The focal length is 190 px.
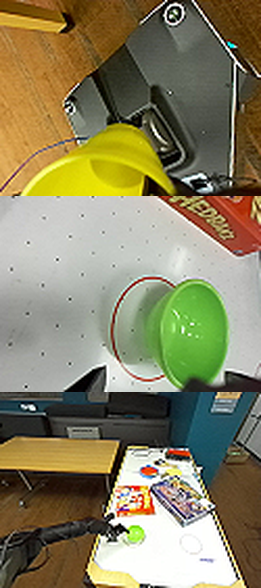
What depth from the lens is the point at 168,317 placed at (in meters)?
0.237

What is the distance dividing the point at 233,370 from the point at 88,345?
0.926ft

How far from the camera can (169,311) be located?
0.778 ft

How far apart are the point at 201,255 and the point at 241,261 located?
12.8cm

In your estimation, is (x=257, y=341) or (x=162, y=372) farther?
(x=257, y=341)

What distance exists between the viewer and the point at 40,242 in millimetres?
165

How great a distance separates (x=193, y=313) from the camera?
237 mm

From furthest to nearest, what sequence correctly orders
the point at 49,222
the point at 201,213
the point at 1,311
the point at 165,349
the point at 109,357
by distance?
1. the point at 201,213
2. the point at 165,349
3. the point at 109,357
4. the point at 49,222
5. the point at 1,311

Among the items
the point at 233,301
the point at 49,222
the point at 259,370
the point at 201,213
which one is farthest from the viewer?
the point at 259,370

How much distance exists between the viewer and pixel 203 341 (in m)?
0.235

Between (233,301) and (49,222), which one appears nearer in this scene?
(49,222)

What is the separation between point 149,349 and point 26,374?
0.115 metres

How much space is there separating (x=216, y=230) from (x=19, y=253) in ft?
0.890

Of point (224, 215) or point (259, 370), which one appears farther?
point (259, 370)

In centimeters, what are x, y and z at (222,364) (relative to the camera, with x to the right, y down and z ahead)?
(10.5, 8.0, 21.6)

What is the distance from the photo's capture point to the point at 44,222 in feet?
0.550

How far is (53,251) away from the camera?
170 millimetres

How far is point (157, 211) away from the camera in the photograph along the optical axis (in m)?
0.249

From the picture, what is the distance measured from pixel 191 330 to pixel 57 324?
0.524ft

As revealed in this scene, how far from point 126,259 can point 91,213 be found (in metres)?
0.060

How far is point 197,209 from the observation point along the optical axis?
256mm

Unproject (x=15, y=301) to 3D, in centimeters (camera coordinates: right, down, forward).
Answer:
(-9.2, 0.6, 15.2)

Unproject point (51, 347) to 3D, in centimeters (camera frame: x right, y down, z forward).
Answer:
(-6.9, 4.7, 16.5)
